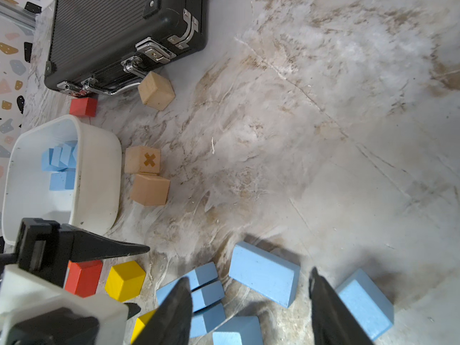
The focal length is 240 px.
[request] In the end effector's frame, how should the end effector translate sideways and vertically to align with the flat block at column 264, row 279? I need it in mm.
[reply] 10 millimetres to the right, 93 millimetres down.
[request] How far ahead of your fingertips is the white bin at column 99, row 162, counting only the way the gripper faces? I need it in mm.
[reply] 211 millimetres.
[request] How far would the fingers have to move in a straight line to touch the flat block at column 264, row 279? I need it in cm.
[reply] 11.9 centimetres.
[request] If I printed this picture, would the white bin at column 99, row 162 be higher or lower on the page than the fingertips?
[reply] Higher.
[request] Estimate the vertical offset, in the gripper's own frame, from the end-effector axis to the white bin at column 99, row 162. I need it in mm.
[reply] 63 millimetres down.
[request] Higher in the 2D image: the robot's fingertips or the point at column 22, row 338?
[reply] The robot's fingertips.
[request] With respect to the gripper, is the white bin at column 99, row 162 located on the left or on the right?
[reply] Left.
